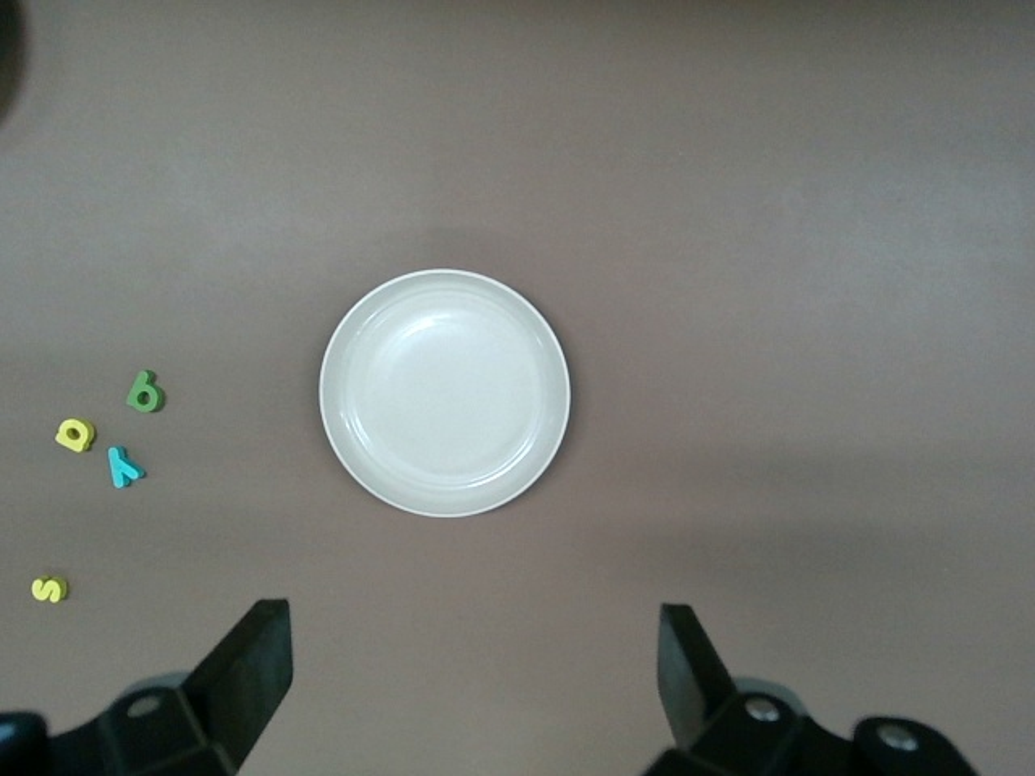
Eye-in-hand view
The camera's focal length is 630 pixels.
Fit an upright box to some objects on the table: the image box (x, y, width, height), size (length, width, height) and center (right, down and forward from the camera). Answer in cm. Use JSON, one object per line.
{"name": "white plate", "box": [320, 270, 251, 247], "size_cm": [19.5, 19.5, 2.0], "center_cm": [-5.8, 0.6, 51.1]}

